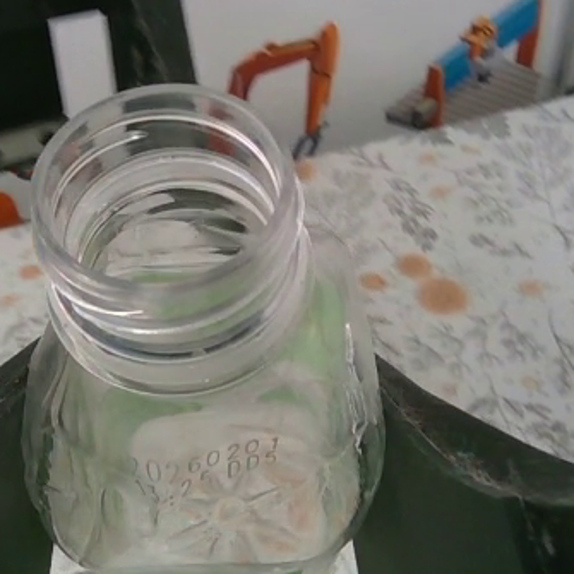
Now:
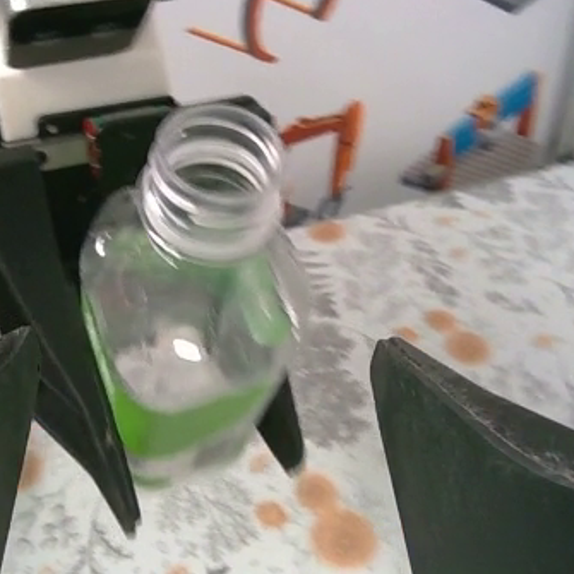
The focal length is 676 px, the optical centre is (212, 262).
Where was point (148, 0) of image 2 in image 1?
moved
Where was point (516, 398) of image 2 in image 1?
[495, 352]
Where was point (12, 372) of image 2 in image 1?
on the gripper
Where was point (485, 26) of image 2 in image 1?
out of view
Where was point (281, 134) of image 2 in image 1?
[247, 63]
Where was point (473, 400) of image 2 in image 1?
on the gripper
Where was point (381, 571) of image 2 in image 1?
hidden
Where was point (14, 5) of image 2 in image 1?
out of view
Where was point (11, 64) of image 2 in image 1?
out of view
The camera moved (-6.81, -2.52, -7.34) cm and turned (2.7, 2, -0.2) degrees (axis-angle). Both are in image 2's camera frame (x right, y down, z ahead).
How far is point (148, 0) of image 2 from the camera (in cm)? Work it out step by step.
Match in image 1: it moved, so can't triangulate
Estimated depth ~ 19.2 cm
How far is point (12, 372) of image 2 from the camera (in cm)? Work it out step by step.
Match in image 1: it moves with the camera, so can't triangulate
Estimated depth ~ 12.9 cm
